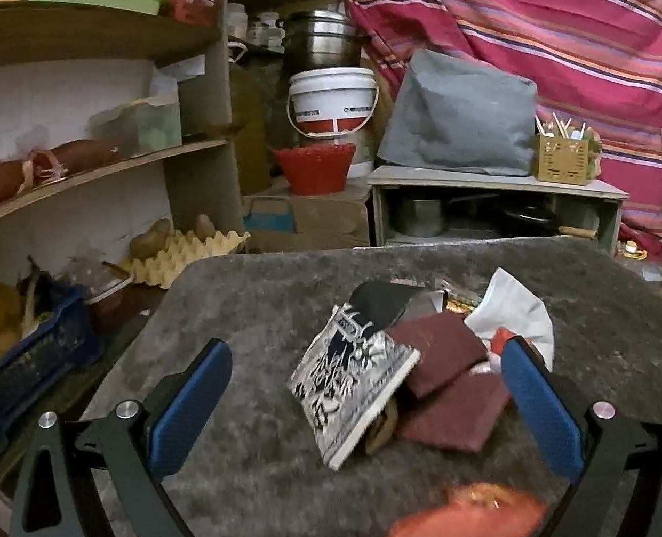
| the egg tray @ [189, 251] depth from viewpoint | 77.2 centimetres. |
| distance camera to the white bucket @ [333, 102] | 92.5 centimetres. |
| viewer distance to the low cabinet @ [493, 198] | 90.9 centimetres. |
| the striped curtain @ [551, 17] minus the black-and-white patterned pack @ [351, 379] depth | 51.8 centimetres. |
